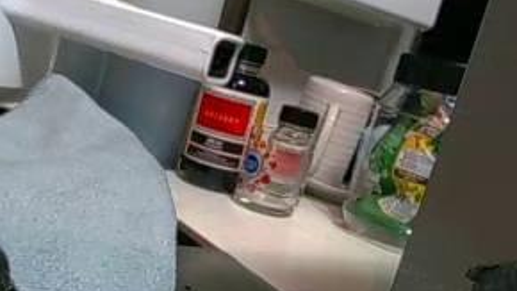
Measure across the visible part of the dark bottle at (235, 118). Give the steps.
Real size ≈ 6.3 cm
Endpoints: (196, 105), (262, 127)
Apparent size = √((262 − 196)² + (127 − 105)²) = 70 px
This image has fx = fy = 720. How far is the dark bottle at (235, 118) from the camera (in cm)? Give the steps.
Depth = focal length × real size ÷ apparent size = 720 × 6.3 ÷ 70 = 64.8 cm
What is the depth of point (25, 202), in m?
0.300
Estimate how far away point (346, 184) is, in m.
0.806
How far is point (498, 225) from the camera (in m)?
0.222
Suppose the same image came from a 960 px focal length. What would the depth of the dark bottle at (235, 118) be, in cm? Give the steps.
Depth = focal length × real size ÷ apparent size = 960 × 6.3 ÷ 70 = 86.4 cm
